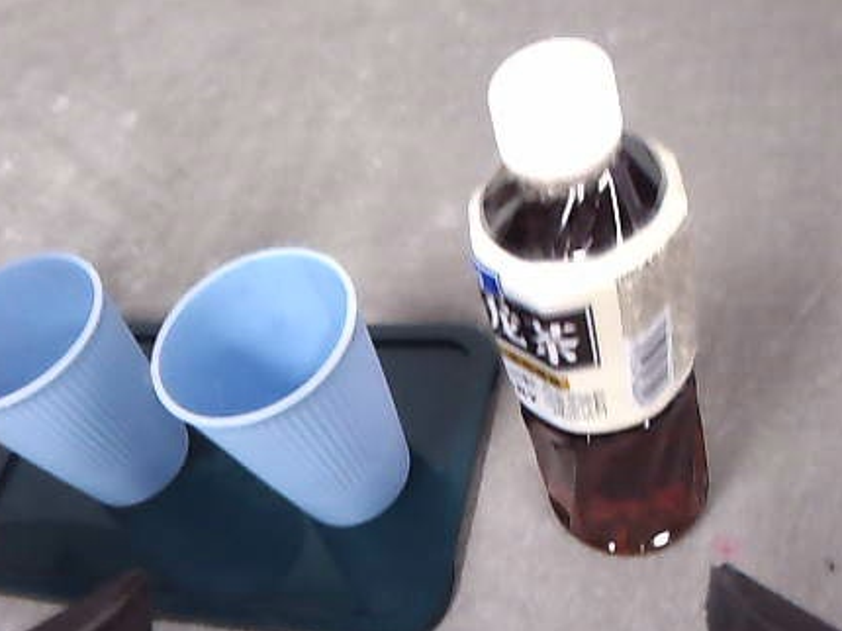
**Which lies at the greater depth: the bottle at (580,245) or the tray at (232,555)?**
The tray.

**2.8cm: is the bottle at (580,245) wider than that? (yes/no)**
Yes.

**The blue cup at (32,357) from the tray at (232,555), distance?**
12.8cm.

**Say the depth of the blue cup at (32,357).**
40.3cm.

